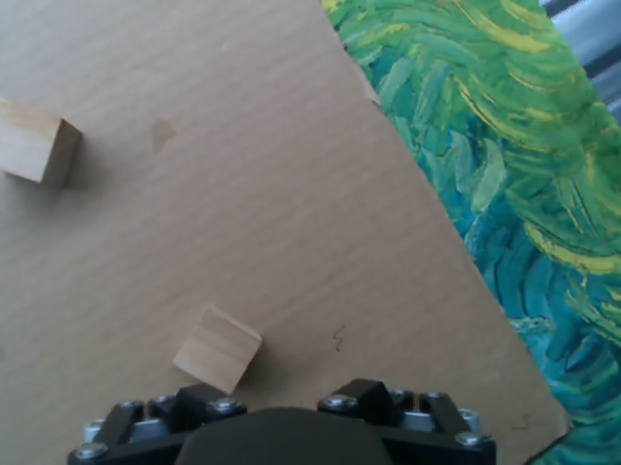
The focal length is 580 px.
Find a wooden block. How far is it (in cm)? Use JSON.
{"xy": [31, 140], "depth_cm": 25.8}
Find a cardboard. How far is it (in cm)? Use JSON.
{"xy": [246, 200], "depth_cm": 29.4}
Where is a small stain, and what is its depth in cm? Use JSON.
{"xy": [163, 133], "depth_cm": 29.3}
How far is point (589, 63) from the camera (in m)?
0.32
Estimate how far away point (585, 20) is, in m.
0.32
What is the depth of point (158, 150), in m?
0.29
